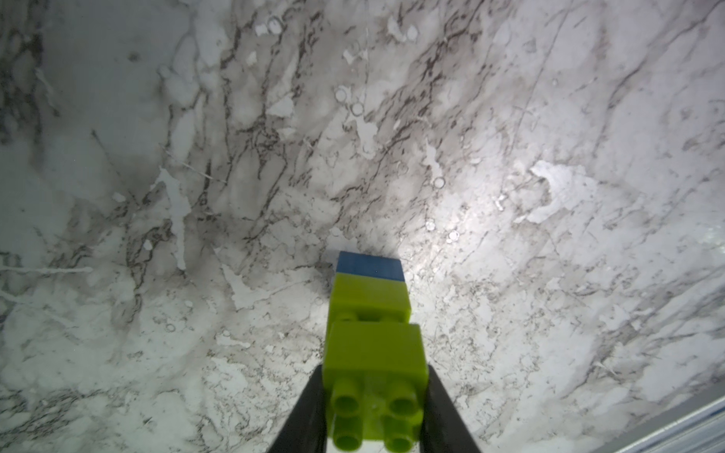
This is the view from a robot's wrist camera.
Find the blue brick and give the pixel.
<369, 268>
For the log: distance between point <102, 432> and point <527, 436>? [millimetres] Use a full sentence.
The segment joining point <102, 432> and point <527, 436> has a length of 289mm.
